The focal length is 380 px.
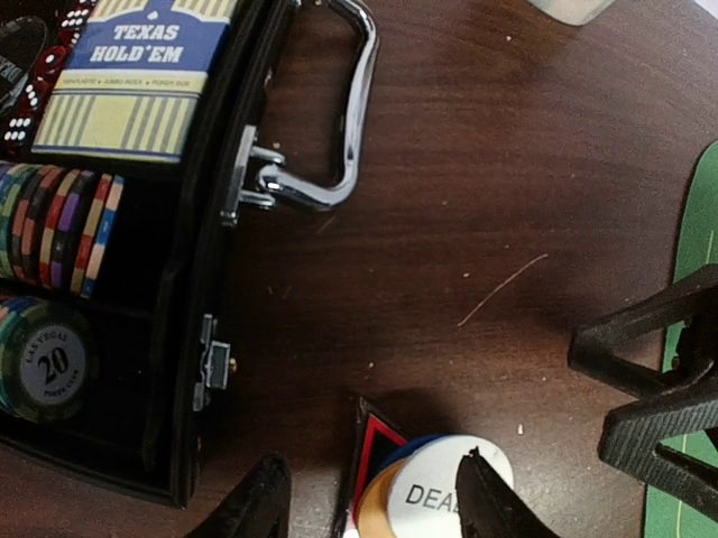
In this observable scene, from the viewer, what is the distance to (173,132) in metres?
0.104

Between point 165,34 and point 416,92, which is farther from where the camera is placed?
point 416,92

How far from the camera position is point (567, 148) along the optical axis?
6.58 inches

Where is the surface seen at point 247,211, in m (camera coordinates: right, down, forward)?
(-0.045, -0.025, 0.132)

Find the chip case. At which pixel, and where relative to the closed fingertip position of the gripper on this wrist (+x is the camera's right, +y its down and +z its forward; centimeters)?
[191, 335], offset (-4.8, -3.8, -0.2)

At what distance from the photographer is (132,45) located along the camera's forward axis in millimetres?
102

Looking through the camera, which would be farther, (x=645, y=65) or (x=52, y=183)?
(x=645, y=65)

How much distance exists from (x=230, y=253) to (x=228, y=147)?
0.134 feet

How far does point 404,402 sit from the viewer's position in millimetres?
134

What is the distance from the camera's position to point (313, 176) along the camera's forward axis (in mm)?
138

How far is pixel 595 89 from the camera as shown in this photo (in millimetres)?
181

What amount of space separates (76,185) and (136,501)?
0.115 m

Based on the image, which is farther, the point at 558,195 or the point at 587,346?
the point at 558,195

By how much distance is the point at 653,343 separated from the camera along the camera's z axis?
164 millimetres

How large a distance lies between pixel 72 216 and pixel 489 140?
0.163 m

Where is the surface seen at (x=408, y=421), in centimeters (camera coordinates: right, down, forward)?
(1.5, 5.3, 13.4)

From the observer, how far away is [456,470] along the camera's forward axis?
0.372ft

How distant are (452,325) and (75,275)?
0.426 ft

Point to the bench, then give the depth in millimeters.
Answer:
(504, 168), 157 millimeters
